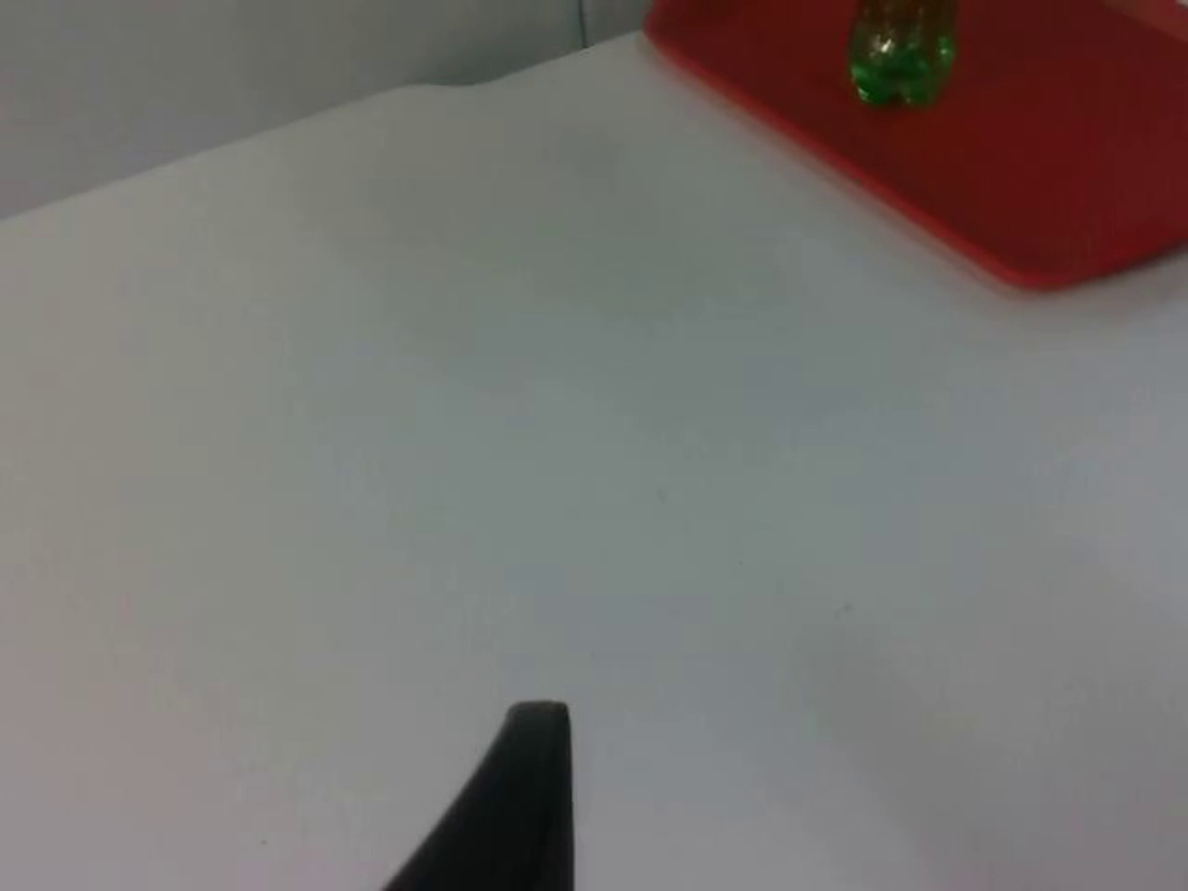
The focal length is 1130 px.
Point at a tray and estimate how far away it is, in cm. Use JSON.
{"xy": [1040, 167], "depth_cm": 62.5}
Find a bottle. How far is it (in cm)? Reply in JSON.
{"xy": [904, 52], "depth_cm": 64.6}
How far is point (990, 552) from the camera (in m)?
0.468
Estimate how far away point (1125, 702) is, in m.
0.420
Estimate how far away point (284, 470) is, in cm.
53.2
